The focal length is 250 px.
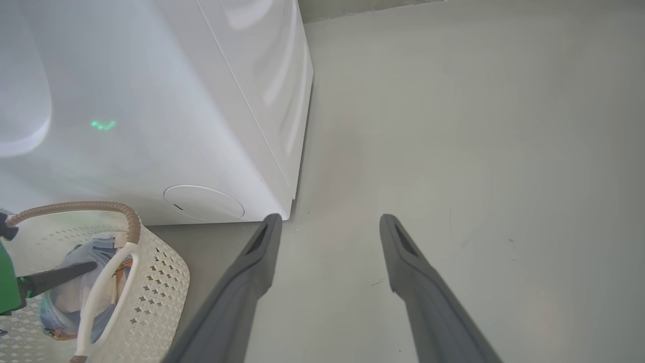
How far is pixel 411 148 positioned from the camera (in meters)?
0.429

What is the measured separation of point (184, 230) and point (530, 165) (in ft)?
1.852

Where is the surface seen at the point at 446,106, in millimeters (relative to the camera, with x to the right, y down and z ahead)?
(240, -140, 472)

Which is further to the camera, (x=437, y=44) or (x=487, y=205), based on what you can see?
(x=437, y=44)

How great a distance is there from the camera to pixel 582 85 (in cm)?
43.3

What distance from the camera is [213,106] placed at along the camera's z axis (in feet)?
0.660

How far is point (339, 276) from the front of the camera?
32.9 cm

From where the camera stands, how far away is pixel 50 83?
0.186 meters

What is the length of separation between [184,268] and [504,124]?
0.562 meters

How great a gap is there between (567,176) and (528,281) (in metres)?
0.179

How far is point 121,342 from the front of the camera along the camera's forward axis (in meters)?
0.235

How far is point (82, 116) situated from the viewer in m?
0.214

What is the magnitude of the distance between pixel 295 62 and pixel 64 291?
0.466 m

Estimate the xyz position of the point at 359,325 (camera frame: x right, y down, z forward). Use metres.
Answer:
(0.045, 0.175, 0.291)

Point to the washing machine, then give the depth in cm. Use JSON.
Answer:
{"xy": [151, 100], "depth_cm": 19.7}

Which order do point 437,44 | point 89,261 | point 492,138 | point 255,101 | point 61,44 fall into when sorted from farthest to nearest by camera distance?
point 437,44, point 492,138, point 89,261, point 255,101, point 61,44

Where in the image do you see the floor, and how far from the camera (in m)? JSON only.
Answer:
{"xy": [478, 151], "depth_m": 0.398}

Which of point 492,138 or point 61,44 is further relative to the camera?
point 492,138

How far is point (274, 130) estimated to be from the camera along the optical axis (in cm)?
32.2
